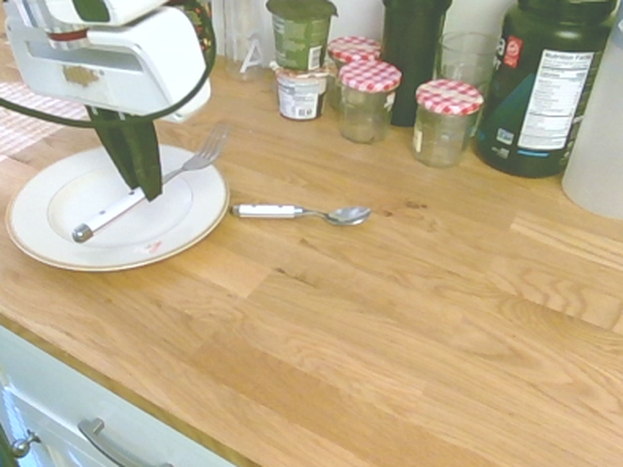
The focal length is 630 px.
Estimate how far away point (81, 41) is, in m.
0.481
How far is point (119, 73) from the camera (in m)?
0.471
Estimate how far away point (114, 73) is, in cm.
47.5
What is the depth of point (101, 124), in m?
0.540
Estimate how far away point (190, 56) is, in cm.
45.0
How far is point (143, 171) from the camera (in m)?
0.546
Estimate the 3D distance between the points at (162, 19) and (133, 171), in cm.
15.9
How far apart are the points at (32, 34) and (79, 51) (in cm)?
5.4
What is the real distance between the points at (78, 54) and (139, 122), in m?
0.070
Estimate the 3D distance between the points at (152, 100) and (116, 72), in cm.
3.8
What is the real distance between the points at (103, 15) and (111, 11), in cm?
0.9
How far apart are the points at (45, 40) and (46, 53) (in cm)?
1.2
